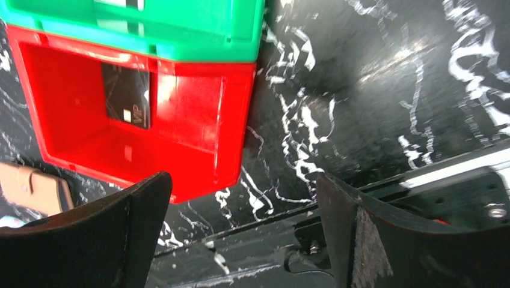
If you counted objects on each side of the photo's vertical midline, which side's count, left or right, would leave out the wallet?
right
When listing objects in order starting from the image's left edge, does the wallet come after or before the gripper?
before
